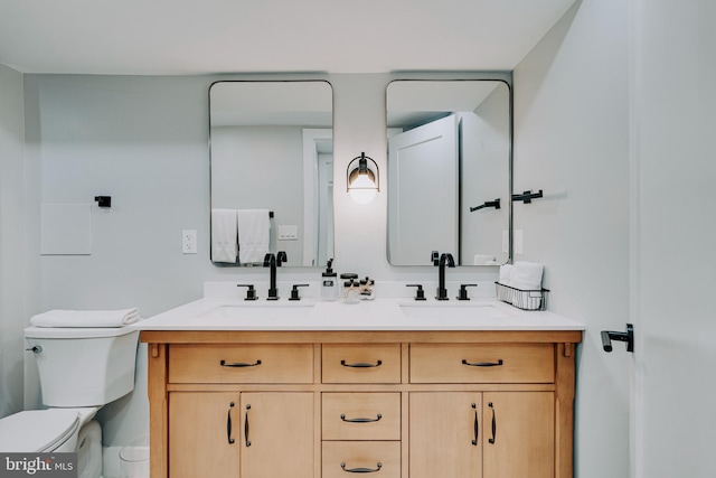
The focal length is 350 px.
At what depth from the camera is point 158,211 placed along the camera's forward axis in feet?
6.45

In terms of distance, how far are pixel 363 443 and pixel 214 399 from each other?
0.61 meters

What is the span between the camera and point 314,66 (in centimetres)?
187

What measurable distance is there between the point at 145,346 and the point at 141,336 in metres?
0.81

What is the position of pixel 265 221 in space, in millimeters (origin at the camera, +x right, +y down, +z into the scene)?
(-513, -99, 1938)

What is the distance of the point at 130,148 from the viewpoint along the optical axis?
1959 millimetres

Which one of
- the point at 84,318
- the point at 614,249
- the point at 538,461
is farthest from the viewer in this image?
the point at 84,318

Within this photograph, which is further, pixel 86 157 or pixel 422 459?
pixel 86 157

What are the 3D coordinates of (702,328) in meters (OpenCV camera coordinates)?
(0.69, 0.18, 0.70)

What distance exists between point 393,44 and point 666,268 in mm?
1415

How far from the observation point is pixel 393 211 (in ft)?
6.41

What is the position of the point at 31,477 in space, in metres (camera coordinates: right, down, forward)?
(-1.28, 0.93, 1.37)

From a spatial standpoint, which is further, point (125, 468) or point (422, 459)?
point (125, 468)

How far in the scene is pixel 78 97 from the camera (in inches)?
76.5

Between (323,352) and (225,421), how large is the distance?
1.54ft

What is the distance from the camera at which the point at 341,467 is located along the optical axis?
1354 millimetres

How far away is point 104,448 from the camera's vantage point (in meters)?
1.95

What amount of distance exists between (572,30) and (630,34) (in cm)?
57

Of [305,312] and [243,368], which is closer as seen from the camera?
[243,368]

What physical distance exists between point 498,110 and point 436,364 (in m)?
1.39

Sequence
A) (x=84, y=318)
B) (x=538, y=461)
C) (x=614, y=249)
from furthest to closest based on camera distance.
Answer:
1. (x=84, y=318)
2. (x=538, y=461)
3. (x=614, y=249)

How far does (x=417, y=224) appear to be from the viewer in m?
1.94

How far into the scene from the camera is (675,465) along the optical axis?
766mm
